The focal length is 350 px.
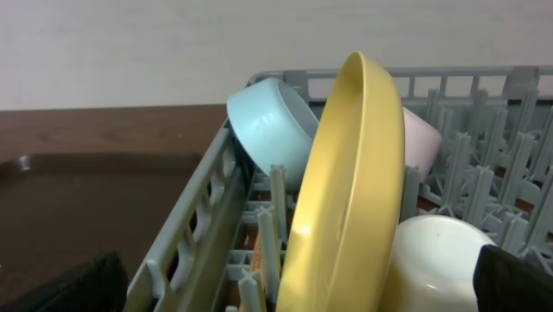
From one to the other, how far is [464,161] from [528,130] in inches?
7.75

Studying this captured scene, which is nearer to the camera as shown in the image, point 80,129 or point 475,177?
point 475,177

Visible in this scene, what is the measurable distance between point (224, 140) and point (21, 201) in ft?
0.932

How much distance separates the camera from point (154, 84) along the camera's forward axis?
0.617 meters

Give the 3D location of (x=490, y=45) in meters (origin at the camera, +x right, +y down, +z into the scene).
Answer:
(0.336, -0.174, 0.531)

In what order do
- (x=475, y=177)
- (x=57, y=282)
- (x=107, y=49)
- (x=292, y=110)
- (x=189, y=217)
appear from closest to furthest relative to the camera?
(x=57, y=282) < (x=189, y=217) < (x=475, y=177) < (x=292, y=110) < (x=107, y=49)

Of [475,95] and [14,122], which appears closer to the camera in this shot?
[475,95]

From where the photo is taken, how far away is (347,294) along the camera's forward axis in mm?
116

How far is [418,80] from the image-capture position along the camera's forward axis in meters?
0.458

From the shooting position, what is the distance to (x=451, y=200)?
0.336m

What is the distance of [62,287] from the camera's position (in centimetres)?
7.4

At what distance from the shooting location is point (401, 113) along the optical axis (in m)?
0.139

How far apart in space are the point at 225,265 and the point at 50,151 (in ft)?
1.252

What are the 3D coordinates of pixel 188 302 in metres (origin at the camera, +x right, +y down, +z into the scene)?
(-0.055, 0.092, 0.226)

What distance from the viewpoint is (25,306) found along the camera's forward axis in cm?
6.7

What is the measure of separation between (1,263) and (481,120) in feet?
1.778

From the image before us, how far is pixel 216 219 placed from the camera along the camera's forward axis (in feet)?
0.941

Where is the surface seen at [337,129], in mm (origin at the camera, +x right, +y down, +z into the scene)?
(45, -19, 257)

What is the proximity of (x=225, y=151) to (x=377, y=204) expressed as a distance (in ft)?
0.771

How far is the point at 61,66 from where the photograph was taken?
0.619 metres

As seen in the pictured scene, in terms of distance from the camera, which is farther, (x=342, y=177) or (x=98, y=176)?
(x=98, y=176)

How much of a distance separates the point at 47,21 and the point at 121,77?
0.137 meters

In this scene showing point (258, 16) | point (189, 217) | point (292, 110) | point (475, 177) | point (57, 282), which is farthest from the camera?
point (258, 16)
